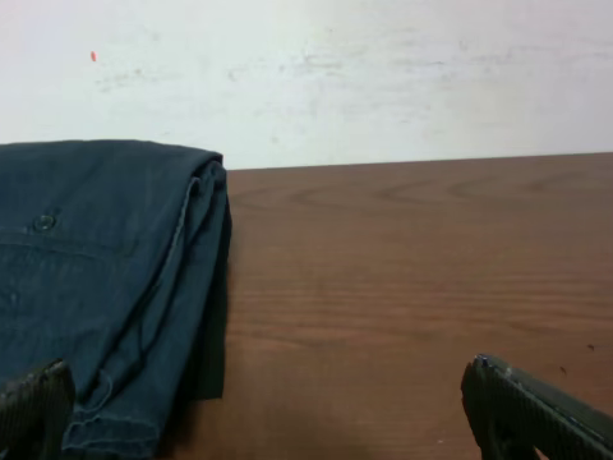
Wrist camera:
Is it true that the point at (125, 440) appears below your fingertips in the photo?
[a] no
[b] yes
[b] yes
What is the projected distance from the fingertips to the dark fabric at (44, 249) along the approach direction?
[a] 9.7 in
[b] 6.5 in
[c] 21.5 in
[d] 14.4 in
[b] 6.5 in
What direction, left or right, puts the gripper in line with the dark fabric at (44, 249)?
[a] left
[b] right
[a] left
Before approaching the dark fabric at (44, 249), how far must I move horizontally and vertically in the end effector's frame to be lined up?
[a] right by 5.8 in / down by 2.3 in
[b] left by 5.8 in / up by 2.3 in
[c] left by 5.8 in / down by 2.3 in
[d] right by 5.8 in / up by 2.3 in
[c] left by 5.8 in / down by 2.3 in
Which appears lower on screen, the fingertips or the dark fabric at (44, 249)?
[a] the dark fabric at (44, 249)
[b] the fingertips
[b] the fingertips
